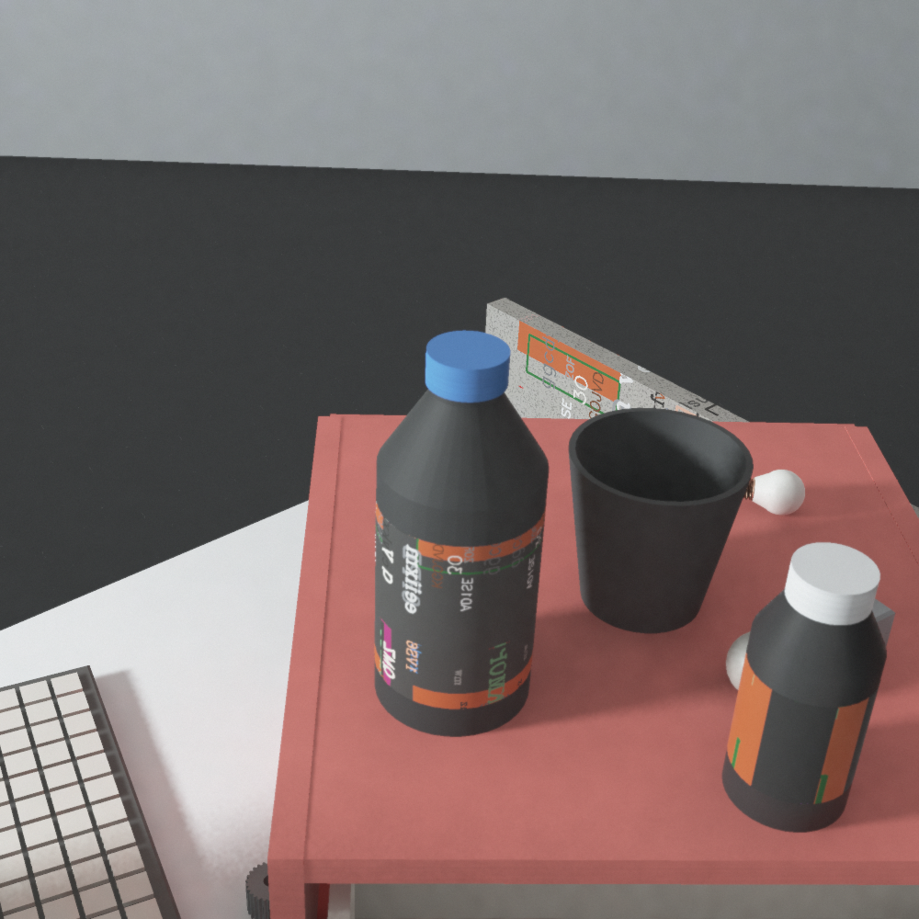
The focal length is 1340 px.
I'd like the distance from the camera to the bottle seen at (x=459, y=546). 48.1 centimetres
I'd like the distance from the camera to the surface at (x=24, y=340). 276.3 centimetres
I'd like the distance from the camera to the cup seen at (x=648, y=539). 55.3 centimetres
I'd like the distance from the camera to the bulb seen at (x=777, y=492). 66.0 centimetres
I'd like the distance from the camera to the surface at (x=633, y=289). 309.9 centimetres
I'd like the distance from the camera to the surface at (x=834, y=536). 66.0 centimetres
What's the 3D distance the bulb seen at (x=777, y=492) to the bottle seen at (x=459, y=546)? 23.9 centimetres
